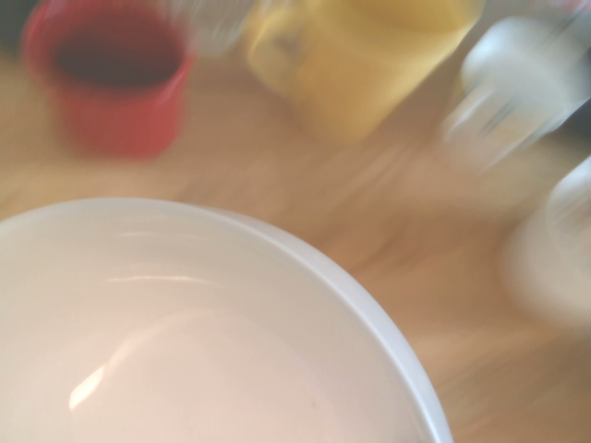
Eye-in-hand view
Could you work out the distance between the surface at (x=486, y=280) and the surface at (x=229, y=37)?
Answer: around 10.6 inches
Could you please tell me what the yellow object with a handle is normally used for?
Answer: Holding drinks
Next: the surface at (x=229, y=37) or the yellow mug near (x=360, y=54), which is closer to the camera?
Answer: the yellow mug near (x=360, y=54)
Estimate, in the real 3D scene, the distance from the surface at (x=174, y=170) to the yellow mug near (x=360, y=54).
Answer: around 5.8 inches
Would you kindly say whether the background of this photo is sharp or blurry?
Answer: Blurry
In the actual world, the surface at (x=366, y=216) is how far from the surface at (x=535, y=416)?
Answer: around 6.8 inches
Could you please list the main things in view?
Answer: White bowl, red cup, yellow mug, whitish cup-like objects, wooden surface
